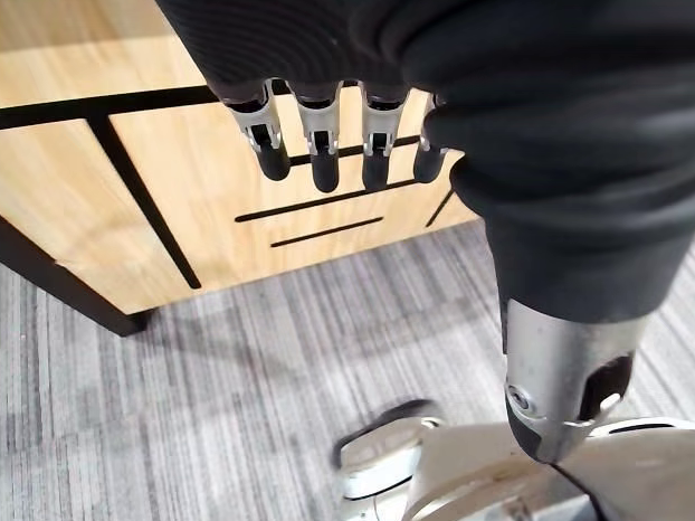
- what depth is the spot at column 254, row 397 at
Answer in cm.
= 60.4
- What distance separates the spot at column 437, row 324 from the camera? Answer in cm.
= 73.7
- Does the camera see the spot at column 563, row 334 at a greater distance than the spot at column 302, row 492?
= nope
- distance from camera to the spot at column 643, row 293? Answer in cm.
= 6.0
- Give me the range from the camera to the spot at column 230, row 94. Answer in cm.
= 10.0
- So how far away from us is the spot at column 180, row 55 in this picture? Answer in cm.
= 26.4
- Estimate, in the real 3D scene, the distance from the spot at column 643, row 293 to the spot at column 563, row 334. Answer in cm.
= 1.6
